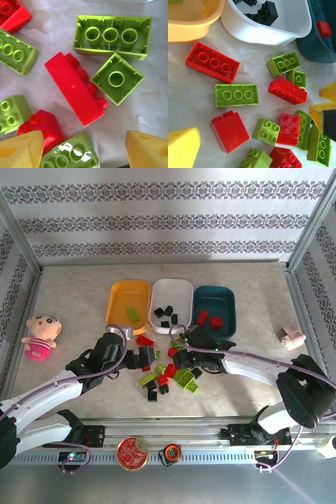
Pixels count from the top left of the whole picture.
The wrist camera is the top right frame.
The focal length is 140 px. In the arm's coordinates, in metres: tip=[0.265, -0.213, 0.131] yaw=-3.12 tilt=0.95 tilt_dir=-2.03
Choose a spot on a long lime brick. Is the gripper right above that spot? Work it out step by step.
Long lime brick: pixel (236, 95)
Going straight down, the gripper lands at: (228, 134)
Gap right in the image ≈ 0.012 m
Gap up in the image ≈ 0.055 m
Image right, in the arm's axes = (cos(yaw), sin(yaw)) = (cos(-3.12), sin(-3.12)) = (-1.000, -0.022)
Image up, in the arm's axes = (-sin(yaw), cos(yaw)) = (0.022, -1.000)
Move = gap right * image right + gap up * image up = 0.012 * (-1.000, -0.022) + 0.055 * (0.022, -1.000) = (-0.011, -0.055) m
Target = tip + move = (0.265, -0.213) + (-0.011, -0.055) = (0.254, -0.268) m
Distance to move = sqrt((-0.011)^2 + (-0.055)^2) = 0.056 m
Lined up (within 0.02 m)? 0.056 >= 0.02, so no
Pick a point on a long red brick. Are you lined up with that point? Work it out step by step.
Long red brick: pixel (212, 62)
Going straight down, the gripper lands at: (228, 134)
Gap right in the image ≈ -0.030 m
Gap up in the image ≈ 0.093 m
Image right, in the arm's axes = (cos(yaw), sin(yaw)) = (cos(-3.12), sin(-3.12)) = (-1.000, -0.022)
Image up, in the arm's axes = (-sin(yaw), cos(yaw)) = (0.022, -1.000)
Move = gap right * image right + gap up * image up = -0.030 * (-1.000, -0.022) + 0.093 * (0.022, -1.000) = (0.032, -0.092) m
Target = tip + move = (0.265, -0.213) + (0.032, -0.092) = (0.297, -0.305) m
Distance to move = sqrt(0.032^2 + (-0.092)^2) = 0.097 m
Lined up (within 0.02 m)? 0.097 >= 0.02, so no
